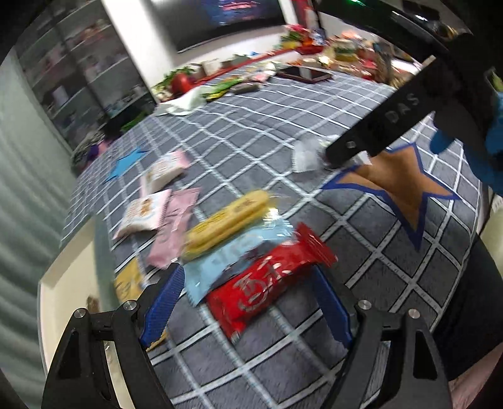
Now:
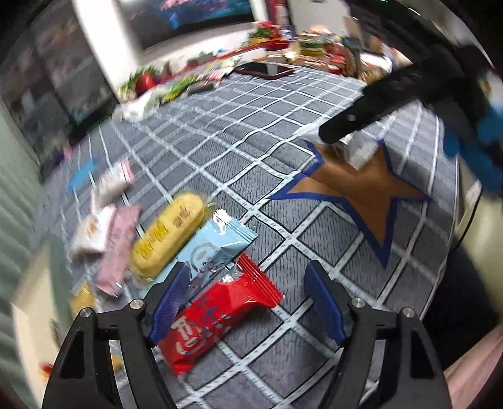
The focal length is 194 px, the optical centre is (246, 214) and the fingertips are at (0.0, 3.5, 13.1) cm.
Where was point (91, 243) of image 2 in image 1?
[144, 222]
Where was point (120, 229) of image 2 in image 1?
[178, 210]
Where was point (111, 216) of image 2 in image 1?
[166, 198]
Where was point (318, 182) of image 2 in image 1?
[361, 176]
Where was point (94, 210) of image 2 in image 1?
[145, 193]
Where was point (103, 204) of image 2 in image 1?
[155, 188]
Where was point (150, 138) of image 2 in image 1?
[200, 131]
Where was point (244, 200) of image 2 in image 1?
[299, 189]
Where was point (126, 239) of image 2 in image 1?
[184, 219]
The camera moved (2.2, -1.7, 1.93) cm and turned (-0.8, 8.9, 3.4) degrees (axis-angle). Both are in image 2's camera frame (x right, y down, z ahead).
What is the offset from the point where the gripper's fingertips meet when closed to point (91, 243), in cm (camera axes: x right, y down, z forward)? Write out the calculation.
Match in image 1: (144, 222)
Lens distortion: too large to triangulate
Depth by eye ≈ 15.1 cm
Right of the camera ≈ -16.1 cm
Down from the camera ≈ 2.9 cm
From the fingertips = (right, down, depth) - fingertips = (-16.1, 2.9, 15.1) - (0.0, 3.5, 13.1) = (-16.1, -0.6, 2.0) cm
Would the fingertips close on that exact spot? no
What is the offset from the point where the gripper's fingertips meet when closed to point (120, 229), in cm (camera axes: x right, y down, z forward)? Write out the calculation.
Match in image 1: (178, 210)
Lens distortion: too large to triangulate
Depth by eye ≈ 15.7 cm
Right of the camera ≈ -12.1 cm
Down from the camera ≈ 1.4 cm
From the fingertips = (right, down, depth) - fingertips = (-12.1, 1.4, 15.7) - (0.0, 3.5, 13.1) = (-12.1, -2.1, 2.6) cm
Would the fingertips close on that exact spot? no
